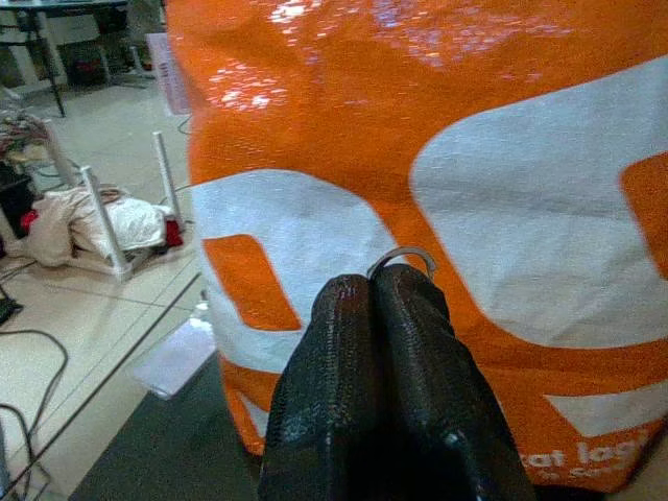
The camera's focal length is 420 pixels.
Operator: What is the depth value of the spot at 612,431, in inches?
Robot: 8.5in.
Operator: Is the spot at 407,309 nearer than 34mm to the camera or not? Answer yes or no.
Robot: No.
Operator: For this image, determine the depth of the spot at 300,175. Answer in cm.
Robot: 18.7cm.
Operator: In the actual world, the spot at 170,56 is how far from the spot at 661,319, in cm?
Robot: 28.3cm.
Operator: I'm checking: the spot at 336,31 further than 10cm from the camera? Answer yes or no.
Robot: Yes.
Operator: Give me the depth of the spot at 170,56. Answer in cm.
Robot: 24.9cm.
